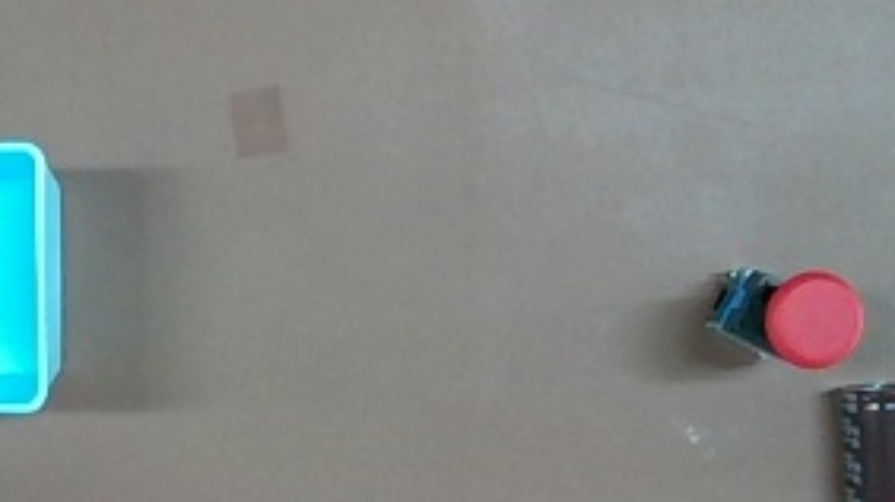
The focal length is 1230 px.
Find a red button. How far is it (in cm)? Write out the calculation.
Position in the image: (817, 309)
Edges: (766, 319), (864, 319)
Span in the image = 864 - 766 = 98 px
True span ~ 3.9 cm
Depth = focal length * true span / span in the image = 1230 * 3.9 / 98 = 48.9 cm
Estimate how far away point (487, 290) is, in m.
0.564
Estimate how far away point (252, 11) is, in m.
0.557
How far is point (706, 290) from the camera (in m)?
0.564
